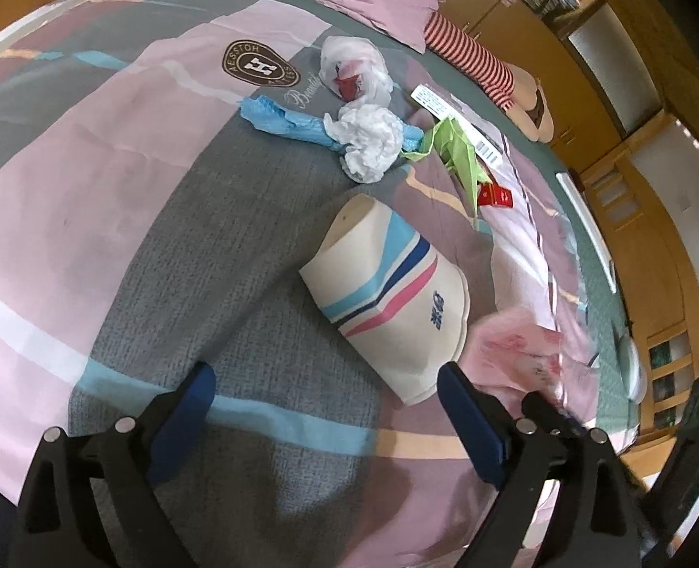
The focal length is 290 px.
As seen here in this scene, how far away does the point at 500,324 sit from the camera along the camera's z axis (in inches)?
6.81

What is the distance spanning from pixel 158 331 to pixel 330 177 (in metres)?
0.143

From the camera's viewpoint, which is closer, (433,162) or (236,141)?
(236,141)

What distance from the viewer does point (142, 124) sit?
0.130m

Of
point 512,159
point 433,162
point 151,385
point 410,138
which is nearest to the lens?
point 151,385

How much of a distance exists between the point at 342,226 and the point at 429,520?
179 millimetres

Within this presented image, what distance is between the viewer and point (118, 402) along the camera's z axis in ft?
0.269

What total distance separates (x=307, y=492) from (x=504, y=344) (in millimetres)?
147

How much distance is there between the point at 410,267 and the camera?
0.135 meters

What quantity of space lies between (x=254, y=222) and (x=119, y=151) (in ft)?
0.318

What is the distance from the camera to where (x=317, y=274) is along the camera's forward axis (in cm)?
12.8

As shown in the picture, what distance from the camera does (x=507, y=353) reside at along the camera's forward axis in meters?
0.170

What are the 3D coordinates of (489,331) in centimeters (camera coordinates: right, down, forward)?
(9.2, 3.1, 17.5)

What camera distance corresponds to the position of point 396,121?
0.164 meters

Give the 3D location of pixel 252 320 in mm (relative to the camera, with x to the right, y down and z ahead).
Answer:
(-43, 16, 126)

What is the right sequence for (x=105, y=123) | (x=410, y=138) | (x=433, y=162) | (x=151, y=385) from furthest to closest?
(x=433, y=162), (x=410, y=138), (x=105, y=123), (x=151, y=385)

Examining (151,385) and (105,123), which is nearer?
(151,385)

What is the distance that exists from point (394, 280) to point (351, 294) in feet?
0.066

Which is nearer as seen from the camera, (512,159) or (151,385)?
(151,385)

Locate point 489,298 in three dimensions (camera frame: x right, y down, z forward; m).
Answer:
(0.122, 0.012, 0.233)

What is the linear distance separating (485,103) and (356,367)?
0.840m

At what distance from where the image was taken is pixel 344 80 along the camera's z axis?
0.227 m

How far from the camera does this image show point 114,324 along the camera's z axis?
0.303ft
